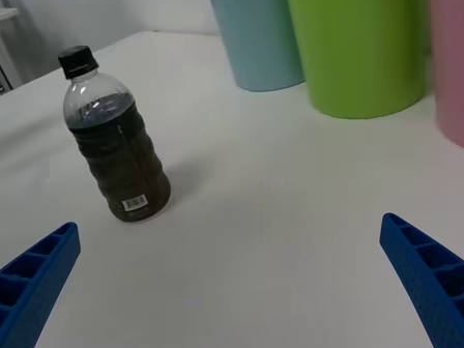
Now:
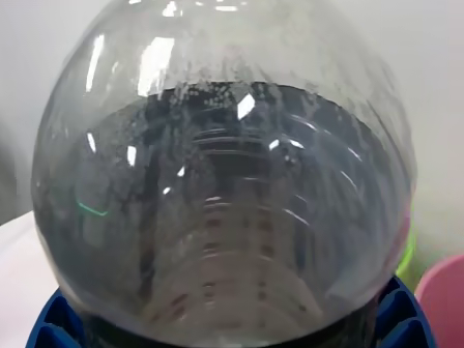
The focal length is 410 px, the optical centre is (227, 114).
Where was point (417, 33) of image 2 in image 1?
out of view
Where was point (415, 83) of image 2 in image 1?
out of view
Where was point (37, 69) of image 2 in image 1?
out of view
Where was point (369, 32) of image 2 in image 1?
out of view
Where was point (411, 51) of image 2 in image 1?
out of view
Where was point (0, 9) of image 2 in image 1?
out of view
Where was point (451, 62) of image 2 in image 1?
out of view
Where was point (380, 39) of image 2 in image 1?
out of view
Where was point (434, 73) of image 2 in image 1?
out of view
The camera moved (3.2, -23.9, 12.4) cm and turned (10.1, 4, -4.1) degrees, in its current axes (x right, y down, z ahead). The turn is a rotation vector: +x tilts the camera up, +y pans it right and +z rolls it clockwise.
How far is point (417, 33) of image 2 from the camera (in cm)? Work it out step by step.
Same point in image 1: out of view, so can't triangulate
Depth by eye ≈ 37.1 cm
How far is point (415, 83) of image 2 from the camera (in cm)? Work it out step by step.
Same point in image 1: out of view, so can't triangulate
Depth by eye ≈ 38.7 cm
